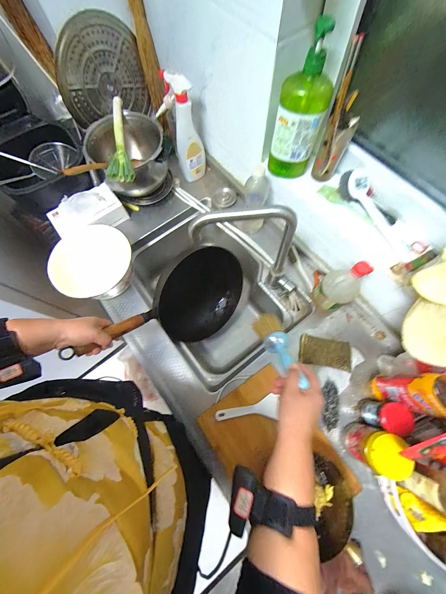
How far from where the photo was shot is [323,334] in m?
0.653

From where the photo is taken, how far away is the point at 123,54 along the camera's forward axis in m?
0.693

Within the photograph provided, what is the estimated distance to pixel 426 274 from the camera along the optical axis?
1.247 feet

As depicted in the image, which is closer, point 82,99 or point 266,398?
point 266,398

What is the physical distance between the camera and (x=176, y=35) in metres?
0.694

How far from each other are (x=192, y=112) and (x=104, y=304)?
0.642 metres

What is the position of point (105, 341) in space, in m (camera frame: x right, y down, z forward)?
(-0.235, 0.090, 0.451)

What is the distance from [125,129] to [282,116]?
0.504 meters

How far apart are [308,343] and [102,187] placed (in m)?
0.774

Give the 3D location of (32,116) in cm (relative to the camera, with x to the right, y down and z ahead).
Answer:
(-59.7, -56.4, 72.2)

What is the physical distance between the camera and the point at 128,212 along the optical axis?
78.1cm

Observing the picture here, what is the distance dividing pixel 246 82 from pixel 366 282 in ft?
2.097

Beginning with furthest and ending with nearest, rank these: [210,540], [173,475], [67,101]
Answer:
[67,101], [210,540], [173,475]

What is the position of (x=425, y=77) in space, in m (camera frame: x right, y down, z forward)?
(0.437, -0.475, 0.504)

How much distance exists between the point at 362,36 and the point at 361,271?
16.66 inches

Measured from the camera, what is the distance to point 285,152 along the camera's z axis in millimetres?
555

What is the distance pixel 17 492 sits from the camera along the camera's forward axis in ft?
0.478

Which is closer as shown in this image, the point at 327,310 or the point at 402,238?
the point at 402,238

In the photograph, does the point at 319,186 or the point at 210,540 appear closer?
the point at 210,540

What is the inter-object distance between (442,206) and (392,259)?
145mm

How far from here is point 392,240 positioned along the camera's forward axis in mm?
534

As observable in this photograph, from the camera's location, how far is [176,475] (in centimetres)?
35.8

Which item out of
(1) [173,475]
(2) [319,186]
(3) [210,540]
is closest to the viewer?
(1) [173,475]
